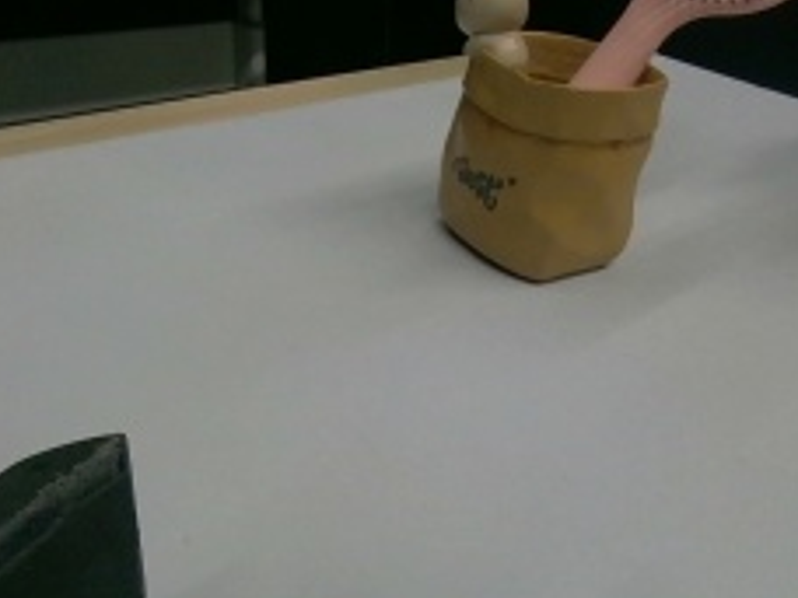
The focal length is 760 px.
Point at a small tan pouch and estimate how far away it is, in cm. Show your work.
Position in the image: (551, 155)
Edges: (451, 132), (634, 178)
Size in pixels = √((634 − 451)² + (178 − 132)²) = 189 px
Physical size ≈ 7.5 cm
Depth = focal length × physical size ÷ size in pixels = 760 × 7.5 ÷ 189 = 30.2 cm
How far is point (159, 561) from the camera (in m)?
0.183
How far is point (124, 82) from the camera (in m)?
1.670
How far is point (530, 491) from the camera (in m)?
0.216
